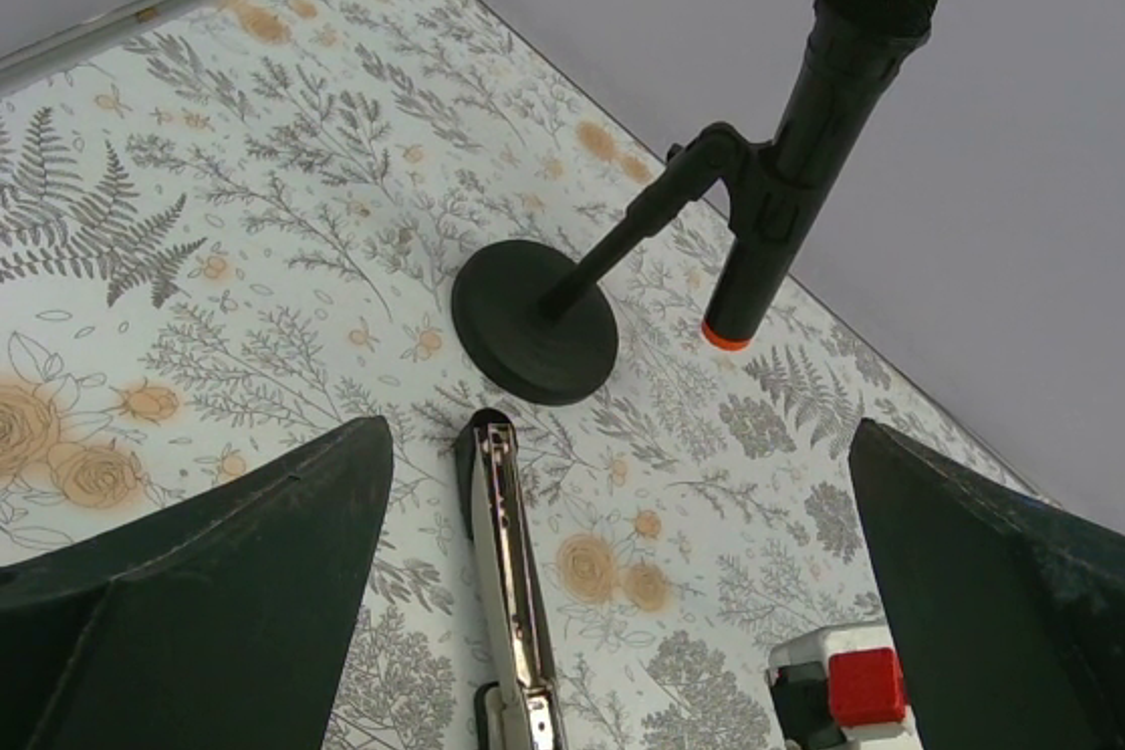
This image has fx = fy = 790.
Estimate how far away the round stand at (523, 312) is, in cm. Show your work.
Real span ≈ 11.0 cm
Edges: (472, 257), (594, 388)
Apparent span = √((594 - 472)² + (388 - 257)²) = 179 px
Distance = focal length × real span / apparent span = 790 × 11.0 / 179 = 48.5 cm
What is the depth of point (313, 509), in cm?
11.4
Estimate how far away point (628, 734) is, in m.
0.408
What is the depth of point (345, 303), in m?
0.434
